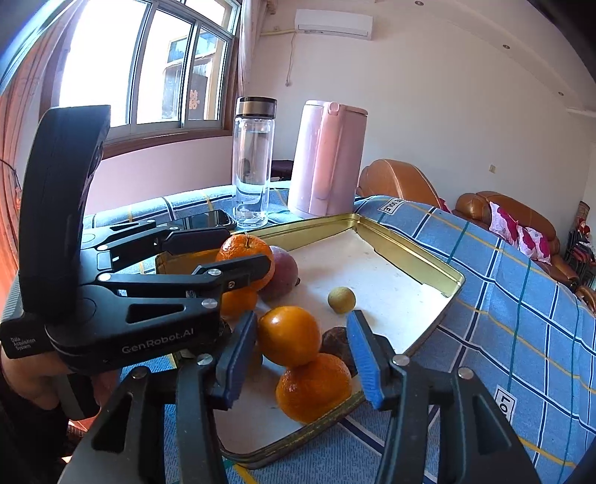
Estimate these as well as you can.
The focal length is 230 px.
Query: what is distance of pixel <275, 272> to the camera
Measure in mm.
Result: It's 195mm away.
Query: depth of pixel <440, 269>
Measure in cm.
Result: Roughly 24.3cm.
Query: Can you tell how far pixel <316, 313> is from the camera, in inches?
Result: It's 8.5in away.
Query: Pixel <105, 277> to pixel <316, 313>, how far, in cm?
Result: About 18.0cm apart.
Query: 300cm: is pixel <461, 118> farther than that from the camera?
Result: no
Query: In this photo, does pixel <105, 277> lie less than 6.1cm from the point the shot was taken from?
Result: no
